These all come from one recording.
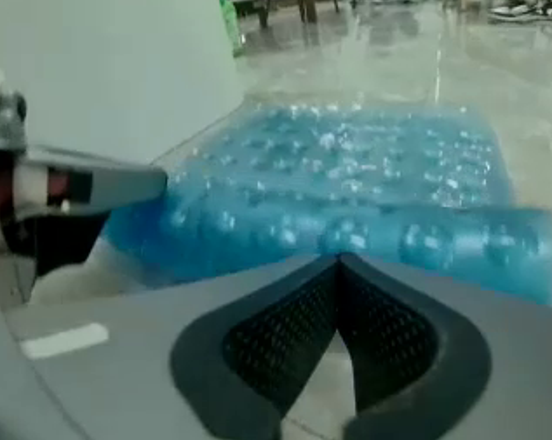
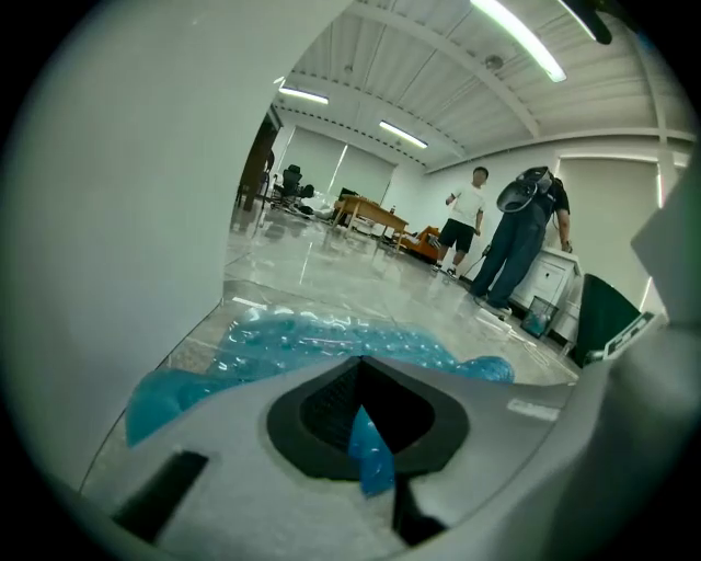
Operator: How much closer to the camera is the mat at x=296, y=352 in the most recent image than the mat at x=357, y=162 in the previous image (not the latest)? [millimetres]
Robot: 88
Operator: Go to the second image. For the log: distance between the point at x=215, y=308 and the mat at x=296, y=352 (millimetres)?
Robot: 135
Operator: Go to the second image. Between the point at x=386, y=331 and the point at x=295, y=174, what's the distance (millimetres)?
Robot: 4625
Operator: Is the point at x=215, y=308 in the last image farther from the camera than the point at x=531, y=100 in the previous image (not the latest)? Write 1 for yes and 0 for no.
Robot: 0
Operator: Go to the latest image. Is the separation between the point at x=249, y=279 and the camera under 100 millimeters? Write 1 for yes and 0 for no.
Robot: 0
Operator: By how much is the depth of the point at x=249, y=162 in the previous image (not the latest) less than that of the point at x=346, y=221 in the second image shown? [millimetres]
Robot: 4285
